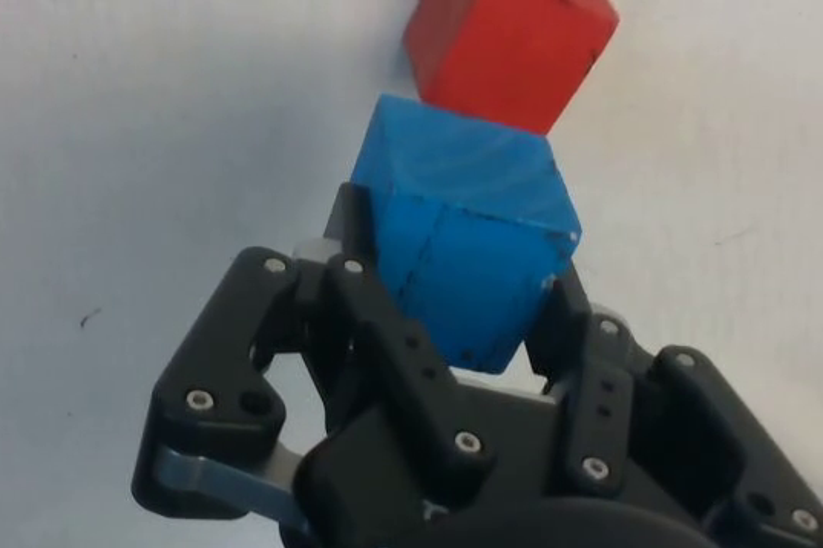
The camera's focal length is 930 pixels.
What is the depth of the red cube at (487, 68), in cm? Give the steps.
Physical size: about 6.0 cm
Edge pixels: (411, 68), (590, 68)
Size in pixels = 590 - 411 = 179 px
Depth = focal length * physical size / size in pixels = 930 * 6.0 / 179 = 31.2 cm
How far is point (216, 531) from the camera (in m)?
0.56
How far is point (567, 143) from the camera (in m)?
0.39
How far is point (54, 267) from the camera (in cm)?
41.5
